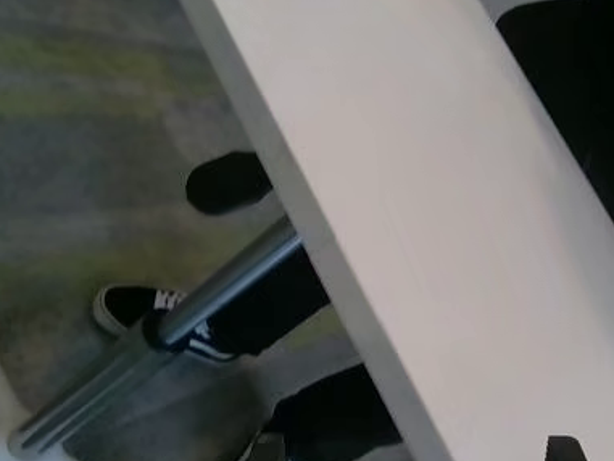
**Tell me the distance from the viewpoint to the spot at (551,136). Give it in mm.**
Approx. 547 mm.

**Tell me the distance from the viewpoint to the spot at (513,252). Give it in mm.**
Approx. 355 mm.

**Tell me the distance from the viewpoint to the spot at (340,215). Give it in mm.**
Approx. 257 mm.

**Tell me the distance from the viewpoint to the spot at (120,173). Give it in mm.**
Approx. 1295 mm.

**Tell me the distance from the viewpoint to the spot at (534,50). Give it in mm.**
Approx. 645 mm.

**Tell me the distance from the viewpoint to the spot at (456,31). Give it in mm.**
Approx. 501 mm.

